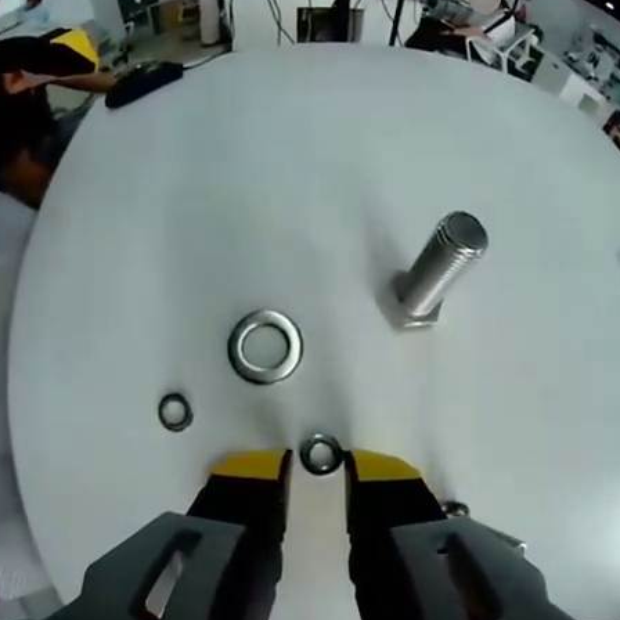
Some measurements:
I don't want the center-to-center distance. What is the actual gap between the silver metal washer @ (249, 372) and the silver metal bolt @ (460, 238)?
4.6 centimeters.
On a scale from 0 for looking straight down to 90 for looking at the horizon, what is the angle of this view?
22°.
